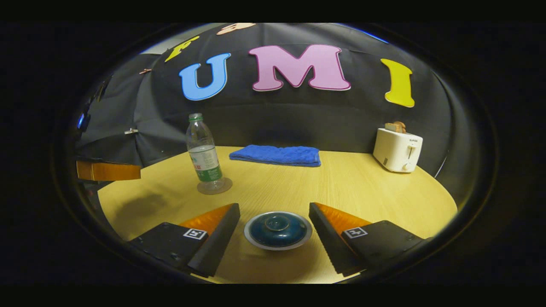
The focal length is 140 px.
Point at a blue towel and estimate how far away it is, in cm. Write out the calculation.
Location: (276, 154)
Opposite edges: (231, 152), (319, 157)
Span in the image = √((319 − 231)² + (157 − 152)²) = 88 px
Actual span ≈ 33.7 cm
Depth = focal length × actual span / span in the image = 140 × 33.7 / 88 = 53.6 cm
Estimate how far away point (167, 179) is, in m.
0.344
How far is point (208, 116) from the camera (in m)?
0.641
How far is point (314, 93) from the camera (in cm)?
45.8
